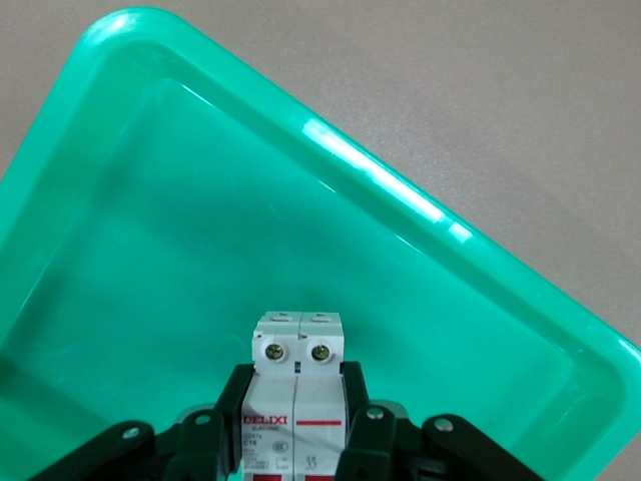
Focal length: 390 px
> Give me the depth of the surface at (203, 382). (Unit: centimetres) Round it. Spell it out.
Twenty-three centimetres
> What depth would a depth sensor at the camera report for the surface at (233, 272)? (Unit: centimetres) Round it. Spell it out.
Twenty-two centimetres
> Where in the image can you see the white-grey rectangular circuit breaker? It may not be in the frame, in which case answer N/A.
(298, 396)
